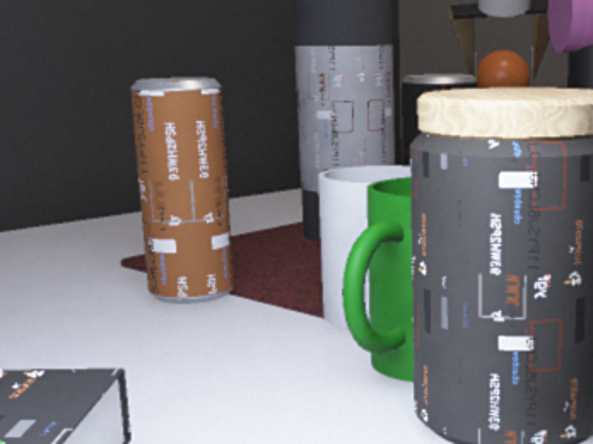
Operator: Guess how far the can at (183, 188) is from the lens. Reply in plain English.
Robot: Somewhere near 59.9 cm.
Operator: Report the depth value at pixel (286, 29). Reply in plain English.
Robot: Around 111.3 cm.
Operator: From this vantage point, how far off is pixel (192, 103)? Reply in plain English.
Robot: 59.2 cm or so.
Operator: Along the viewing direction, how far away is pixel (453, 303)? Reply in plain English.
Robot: It's about 37.4 cm away.
